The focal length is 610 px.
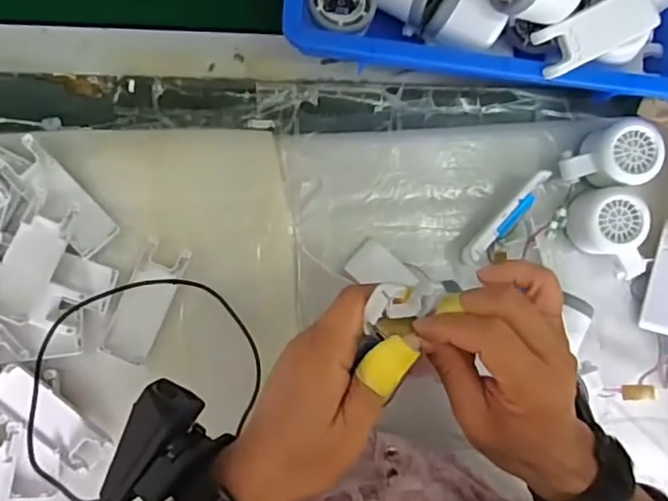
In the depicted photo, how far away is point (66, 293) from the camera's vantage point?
1.636ft

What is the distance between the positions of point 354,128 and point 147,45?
19.5 cm

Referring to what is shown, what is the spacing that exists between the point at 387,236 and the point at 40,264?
292mm

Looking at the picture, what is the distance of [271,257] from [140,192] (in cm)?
12.2

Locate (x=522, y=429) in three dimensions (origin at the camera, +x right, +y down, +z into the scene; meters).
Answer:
(0.095, 0.090, 0.306)

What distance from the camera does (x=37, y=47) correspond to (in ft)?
1.724

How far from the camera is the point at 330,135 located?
0.549 meters

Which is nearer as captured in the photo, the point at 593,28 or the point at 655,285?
the point at 593,28

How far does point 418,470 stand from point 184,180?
0.983 ft

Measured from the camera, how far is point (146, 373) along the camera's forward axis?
0.511m

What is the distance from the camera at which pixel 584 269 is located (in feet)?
1.858

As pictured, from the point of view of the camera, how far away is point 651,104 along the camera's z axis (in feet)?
1.864

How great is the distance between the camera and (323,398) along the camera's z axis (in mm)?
304

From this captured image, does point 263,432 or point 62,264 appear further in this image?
point 62,264

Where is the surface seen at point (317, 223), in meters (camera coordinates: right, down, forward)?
(-0.014, -0.024, 0.543)

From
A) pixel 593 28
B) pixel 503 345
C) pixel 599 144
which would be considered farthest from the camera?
pixel 599 144

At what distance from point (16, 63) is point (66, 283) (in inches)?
7.61

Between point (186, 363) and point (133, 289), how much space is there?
77 mm

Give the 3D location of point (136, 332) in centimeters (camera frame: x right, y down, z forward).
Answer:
(-16.5, 6.8, 51.1)

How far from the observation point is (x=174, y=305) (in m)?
0.521

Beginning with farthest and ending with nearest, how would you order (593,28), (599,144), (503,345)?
(599,144), (593,28), (503,345)

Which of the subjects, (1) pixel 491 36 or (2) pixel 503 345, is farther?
(1) pixel 491 36

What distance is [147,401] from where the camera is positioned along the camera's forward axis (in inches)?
12.35
